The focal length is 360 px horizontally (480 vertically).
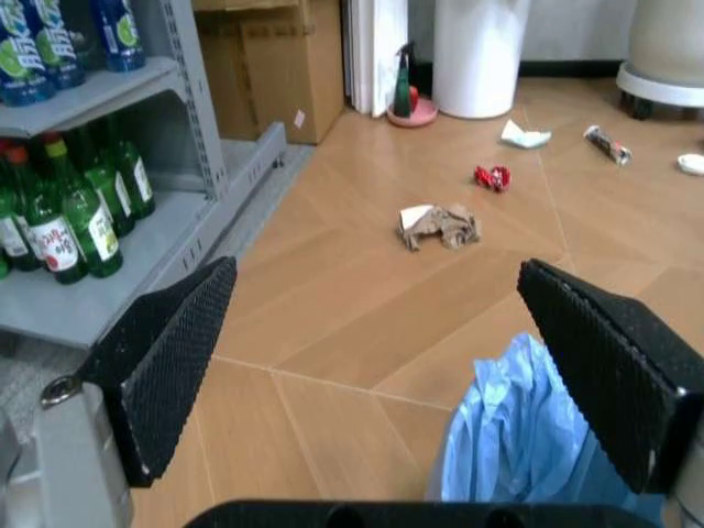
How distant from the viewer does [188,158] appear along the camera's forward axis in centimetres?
92.2

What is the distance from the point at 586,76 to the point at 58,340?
2.134 metres

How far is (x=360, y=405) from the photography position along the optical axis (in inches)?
24.12

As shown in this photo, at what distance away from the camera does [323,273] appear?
2.805 ft

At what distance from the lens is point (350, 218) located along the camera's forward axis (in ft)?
3.318

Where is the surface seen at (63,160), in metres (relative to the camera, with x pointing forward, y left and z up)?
(0.657, 0.531, 0.148)

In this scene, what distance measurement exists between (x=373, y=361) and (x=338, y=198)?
0.510m

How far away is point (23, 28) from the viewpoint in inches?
23.09

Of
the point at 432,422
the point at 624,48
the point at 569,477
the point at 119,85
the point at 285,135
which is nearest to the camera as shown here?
the point at 569,477

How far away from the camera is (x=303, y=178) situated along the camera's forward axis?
1.192 m

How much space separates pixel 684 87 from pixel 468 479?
1.507m

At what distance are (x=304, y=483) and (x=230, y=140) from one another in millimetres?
1175

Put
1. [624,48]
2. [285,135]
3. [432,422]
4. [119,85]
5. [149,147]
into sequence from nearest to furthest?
[432,422] → [119,85] → [149,147] → [285,135] → [624,48]

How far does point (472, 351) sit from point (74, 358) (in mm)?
802

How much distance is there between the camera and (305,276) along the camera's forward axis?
85.6 centimetres

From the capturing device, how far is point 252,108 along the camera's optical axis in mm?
1352

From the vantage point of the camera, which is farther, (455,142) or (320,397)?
(455,142)

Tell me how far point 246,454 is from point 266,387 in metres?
0.102

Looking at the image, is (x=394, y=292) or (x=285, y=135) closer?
(x=394, y=292)

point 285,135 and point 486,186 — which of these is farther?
point 285,135

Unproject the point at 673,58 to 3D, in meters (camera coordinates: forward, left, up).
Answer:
(1.234, -1.124, 0.540)

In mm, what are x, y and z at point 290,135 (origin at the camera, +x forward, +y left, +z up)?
(1362, 223, 373)

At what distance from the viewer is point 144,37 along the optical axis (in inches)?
31.79
